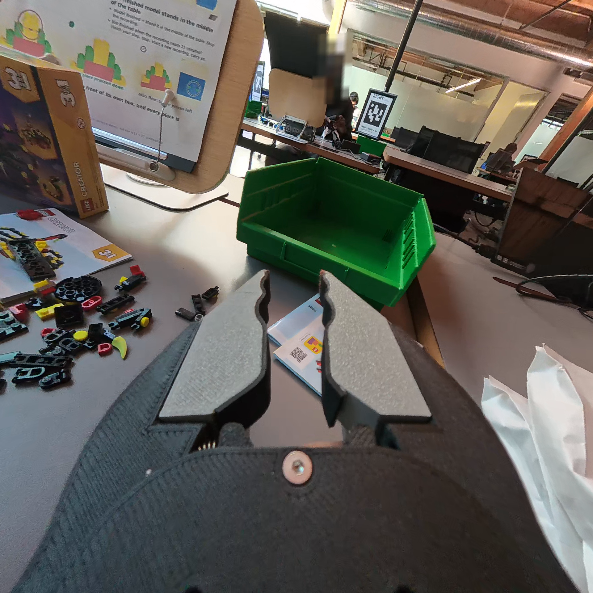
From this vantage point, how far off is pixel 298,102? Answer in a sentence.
The range from the camera to pixel 298,102 is 1.45 metres.

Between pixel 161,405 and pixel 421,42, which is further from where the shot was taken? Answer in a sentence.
Of pixel 421,42 and pixel 161,405, the camera is farther from pixel 421,42.

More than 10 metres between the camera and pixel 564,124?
no

